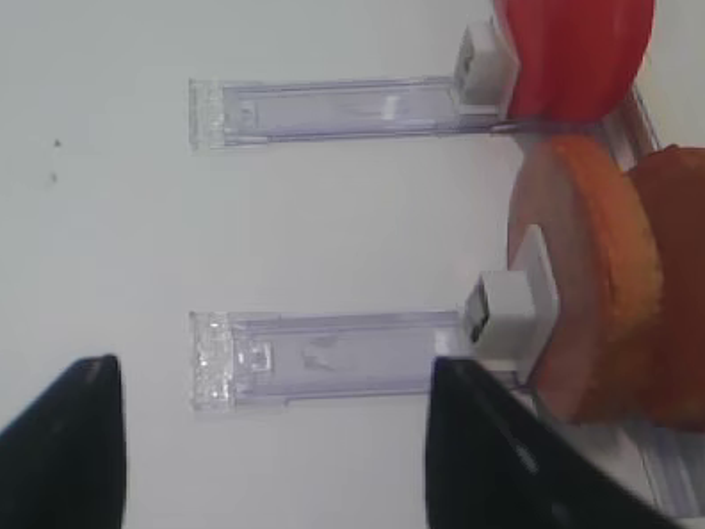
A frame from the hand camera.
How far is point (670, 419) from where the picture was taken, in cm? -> Close to 30.5 centimetres.
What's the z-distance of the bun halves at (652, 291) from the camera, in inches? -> Roughly 10.3 inches.
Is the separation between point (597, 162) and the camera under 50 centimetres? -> Yes
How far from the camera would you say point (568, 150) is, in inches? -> 11.3 inches from the camera.
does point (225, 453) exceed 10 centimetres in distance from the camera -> Yes
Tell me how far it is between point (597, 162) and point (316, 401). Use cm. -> Around 13.6 centimetres.
